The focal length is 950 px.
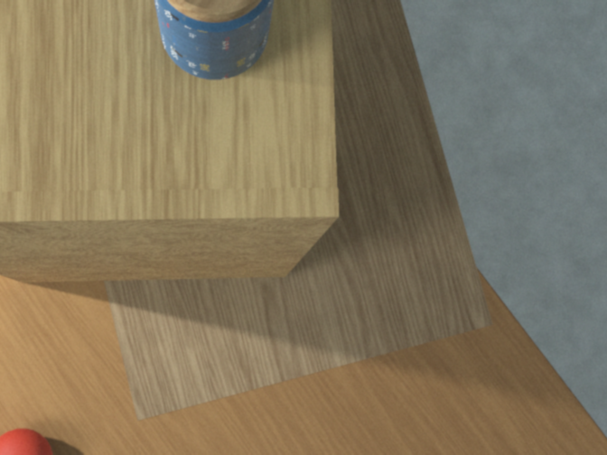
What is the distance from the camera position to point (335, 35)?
41.22 inches

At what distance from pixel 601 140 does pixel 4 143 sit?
168.0cm

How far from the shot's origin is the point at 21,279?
946mm

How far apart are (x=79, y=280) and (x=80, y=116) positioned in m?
0.456

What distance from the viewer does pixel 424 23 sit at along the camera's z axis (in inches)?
79.33

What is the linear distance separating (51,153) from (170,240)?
0.129 meters

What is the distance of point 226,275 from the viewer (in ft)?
3.183

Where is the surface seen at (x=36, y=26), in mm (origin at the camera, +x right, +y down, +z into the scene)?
(-156, -117, 554)

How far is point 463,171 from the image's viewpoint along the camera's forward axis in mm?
1981

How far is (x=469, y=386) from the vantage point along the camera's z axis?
101.1 cm

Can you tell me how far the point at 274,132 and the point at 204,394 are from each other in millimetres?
492

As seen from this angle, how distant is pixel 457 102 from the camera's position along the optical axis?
199.9cm

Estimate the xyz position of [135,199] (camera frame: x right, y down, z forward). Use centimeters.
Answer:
(-9.6, -1.6, 54.6)

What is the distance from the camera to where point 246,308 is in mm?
1000

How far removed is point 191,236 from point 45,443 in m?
0.408

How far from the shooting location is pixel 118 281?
0.992 m

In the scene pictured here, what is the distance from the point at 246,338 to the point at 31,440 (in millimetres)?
236

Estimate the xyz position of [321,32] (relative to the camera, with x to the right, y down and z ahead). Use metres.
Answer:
(0.011, -0.117, 0.569)
